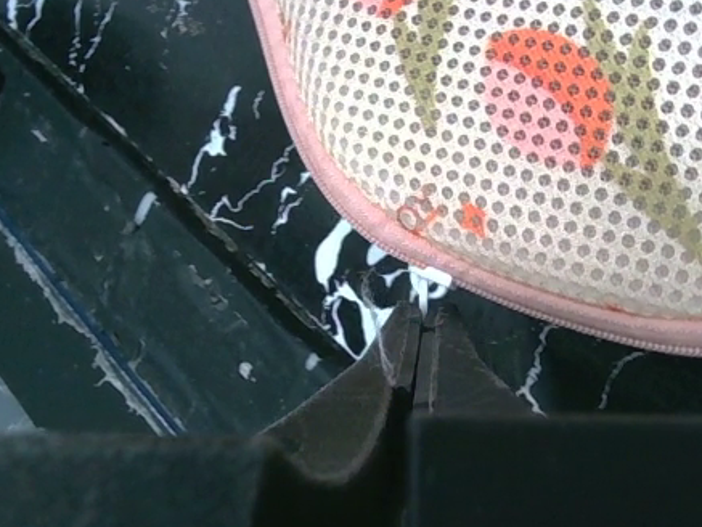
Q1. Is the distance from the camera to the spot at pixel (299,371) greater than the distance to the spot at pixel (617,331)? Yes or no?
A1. yes

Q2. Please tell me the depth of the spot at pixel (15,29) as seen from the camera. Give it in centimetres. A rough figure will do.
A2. 32

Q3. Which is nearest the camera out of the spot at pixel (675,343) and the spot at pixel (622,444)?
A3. spot at pixel (622,444)

